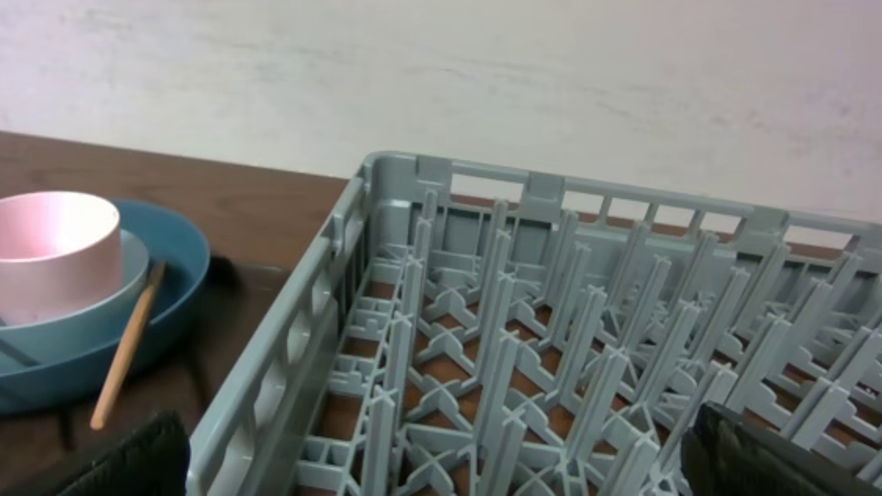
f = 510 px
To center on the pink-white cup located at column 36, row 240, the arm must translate left.
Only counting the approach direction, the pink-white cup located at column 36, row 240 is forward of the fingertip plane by 20.2 centimetres.
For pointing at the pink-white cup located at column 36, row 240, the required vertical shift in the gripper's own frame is down.
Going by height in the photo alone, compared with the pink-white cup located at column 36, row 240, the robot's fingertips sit lower.
